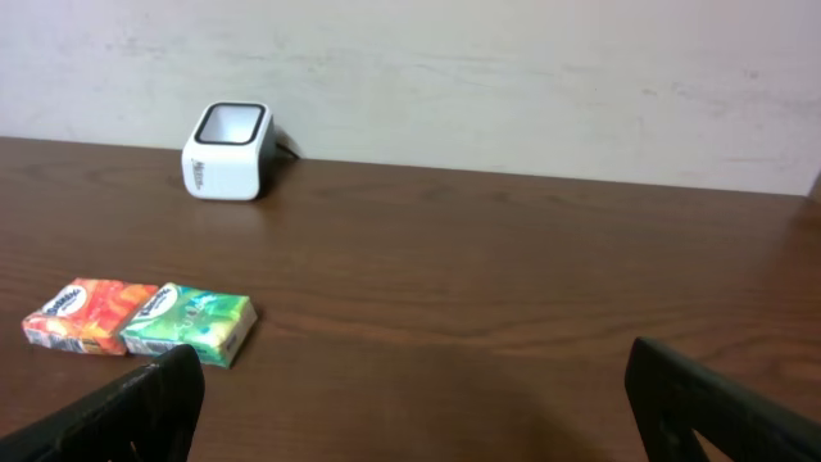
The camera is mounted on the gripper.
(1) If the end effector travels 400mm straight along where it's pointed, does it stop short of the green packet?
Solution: nope
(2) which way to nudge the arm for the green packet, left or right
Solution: The green packet? left.
